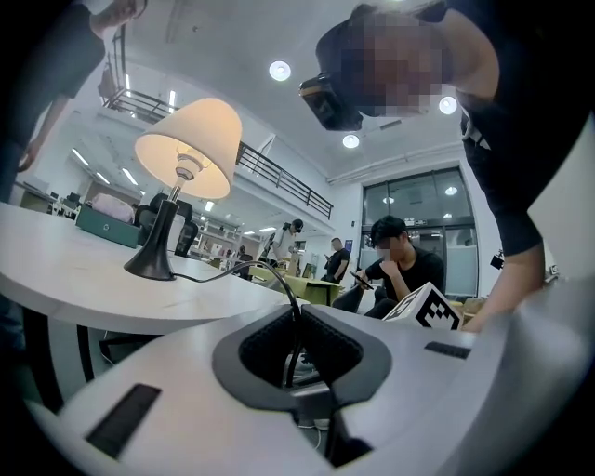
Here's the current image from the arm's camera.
Find a lit lamp. Give the pixel, then the depth in feet. (183, 152), 0.7 ft
